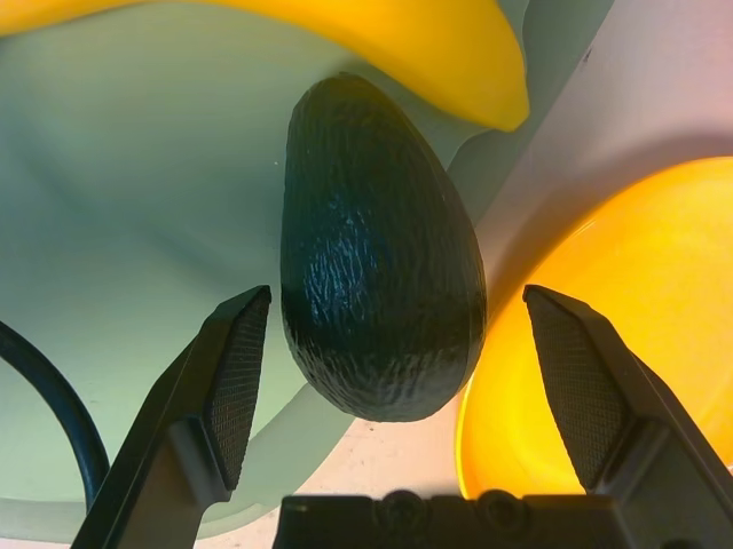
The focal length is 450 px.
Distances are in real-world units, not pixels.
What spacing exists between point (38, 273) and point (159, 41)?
0.079 m

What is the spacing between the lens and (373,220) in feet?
0.322

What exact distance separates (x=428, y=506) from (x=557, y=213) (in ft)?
0.453

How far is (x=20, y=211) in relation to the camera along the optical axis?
0.429ft

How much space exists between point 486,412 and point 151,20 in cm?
17.9

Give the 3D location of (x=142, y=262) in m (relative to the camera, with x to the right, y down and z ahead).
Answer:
(-0.069, -0.004, 0.144)

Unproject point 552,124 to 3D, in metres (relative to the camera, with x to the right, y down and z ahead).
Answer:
(0.067, -0.052, 0.156)

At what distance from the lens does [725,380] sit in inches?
8.58

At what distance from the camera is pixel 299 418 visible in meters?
0.178

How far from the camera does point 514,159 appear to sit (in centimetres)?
15.8

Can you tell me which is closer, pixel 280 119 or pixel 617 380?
pixel 617 380

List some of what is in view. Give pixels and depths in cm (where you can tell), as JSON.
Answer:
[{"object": "banana", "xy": [378, 39]}, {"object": "dark avocado", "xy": [378, 245], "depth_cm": 9.8}]

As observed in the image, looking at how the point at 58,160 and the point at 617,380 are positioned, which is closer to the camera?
the point at 617,380

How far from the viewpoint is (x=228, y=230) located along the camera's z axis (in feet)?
0.479

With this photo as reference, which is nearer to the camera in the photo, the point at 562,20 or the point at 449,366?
the point at 449,366

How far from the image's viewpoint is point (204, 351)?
9.2cm

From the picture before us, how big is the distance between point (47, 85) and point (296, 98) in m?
0.067

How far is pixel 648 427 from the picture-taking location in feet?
0.250
